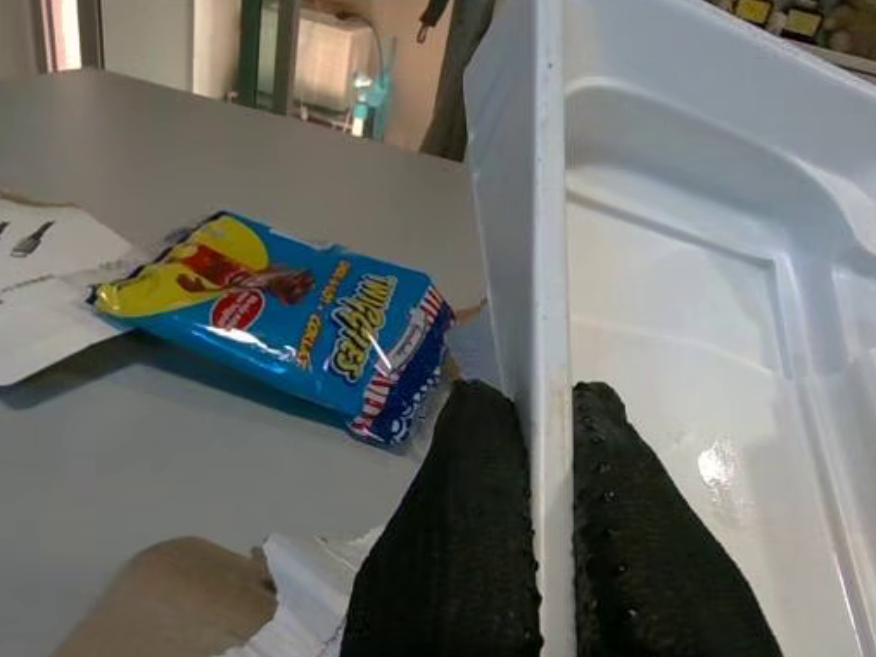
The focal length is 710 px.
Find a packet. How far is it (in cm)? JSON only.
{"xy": [339, 327], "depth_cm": 29.3}
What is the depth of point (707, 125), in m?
0.143
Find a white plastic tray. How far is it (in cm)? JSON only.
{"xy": [740, 237], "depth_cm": 16.0}
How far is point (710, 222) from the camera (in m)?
0.157
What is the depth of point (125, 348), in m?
0.294
